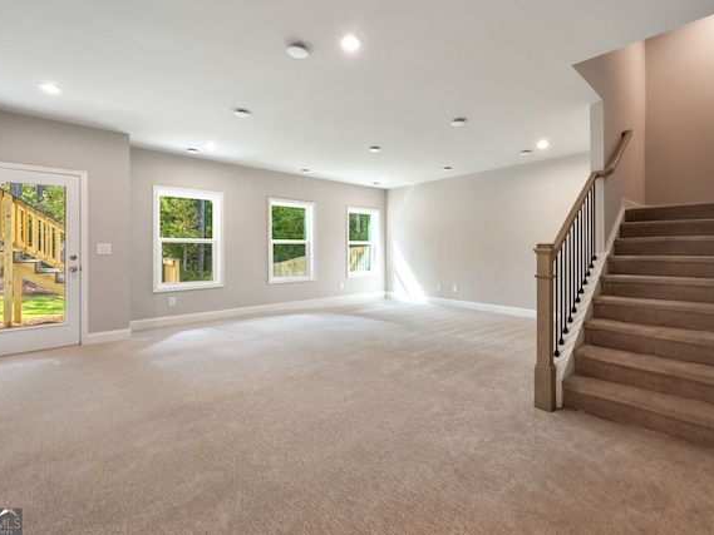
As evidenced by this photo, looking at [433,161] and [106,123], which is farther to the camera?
[433,161]

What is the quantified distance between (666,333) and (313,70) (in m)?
3.34

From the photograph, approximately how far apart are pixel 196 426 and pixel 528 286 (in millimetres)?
5628

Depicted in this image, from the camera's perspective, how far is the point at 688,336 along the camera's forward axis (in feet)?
8.42

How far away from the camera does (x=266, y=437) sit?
7.15 feet

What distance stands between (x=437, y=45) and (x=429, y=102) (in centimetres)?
103

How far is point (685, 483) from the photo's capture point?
1.78 metres

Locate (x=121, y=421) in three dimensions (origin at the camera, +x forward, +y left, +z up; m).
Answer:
(2.35, 1.56, -1.02)

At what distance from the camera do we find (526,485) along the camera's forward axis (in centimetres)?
175

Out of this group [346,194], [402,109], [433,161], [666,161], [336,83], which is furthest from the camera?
[346,194]

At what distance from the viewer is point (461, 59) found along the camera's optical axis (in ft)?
9.54

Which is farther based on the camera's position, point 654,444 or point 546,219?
point 546,219

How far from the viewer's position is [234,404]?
8.69ft

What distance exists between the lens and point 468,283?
7.16 meters

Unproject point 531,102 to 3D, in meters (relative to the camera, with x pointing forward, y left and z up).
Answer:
(3.75, -1.75, 1.67)

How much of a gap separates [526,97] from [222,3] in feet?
9.37

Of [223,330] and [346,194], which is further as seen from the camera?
[346,194]

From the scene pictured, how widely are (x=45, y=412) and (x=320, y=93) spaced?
3.39m

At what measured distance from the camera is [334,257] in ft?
25.3

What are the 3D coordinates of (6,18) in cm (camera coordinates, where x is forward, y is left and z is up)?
(227, 227, 162)

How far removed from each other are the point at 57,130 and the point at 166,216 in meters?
1.76

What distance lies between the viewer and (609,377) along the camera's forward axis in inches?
104

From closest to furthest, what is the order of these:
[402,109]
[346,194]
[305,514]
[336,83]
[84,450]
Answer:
1. [305,514]
2. [84,450]
3. [336,83]
4. [402,109]
5. [346,194]
